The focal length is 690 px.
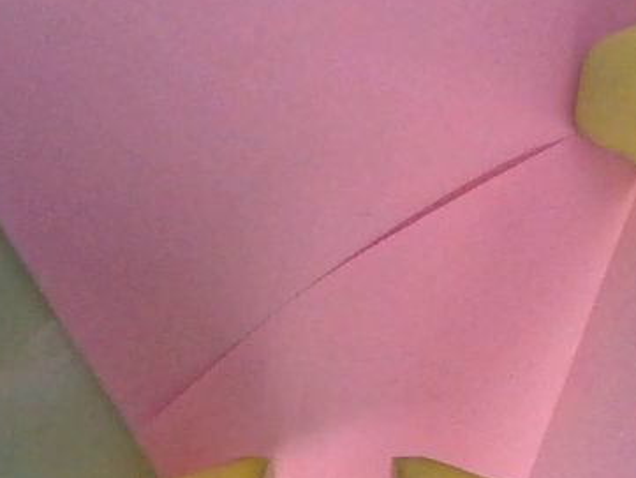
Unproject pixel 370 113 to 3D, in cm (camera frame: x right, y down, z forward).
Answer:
(0.8, -1.9, 10.6)

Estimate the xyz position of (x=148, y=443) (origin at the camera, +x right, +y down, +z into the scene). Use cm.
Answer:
(-2.3, 2.8, 9.4)

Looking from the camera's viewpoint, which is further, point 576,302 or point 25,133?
point 576,302

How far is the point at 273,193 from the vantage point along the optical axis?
0.099 meters

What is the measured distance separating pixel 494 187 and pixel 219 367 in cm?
5.3

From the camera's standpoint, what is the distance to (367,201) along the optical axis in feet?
0.353

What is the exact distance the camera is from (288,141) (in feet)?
0.326

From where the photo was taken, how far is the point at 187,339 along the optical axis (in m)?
0.095

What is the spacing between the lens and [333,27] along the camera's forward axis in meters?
0.101

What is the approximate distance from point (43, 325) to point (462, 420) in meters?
0.072

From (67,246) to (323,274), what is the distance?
38mm

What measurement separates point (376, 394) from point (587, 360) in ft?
0.134

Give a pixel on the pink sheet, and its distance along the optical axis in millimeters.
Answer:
[289,127], 99 millimeters

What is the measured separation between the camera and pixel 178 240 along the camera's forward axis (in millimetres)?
93

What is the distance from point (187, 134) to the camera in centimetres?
9.1

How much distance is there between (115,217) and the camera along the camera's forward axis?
0.088m

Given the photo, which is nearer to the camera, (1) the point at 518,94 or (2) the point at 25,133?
(2) the point at 25,133
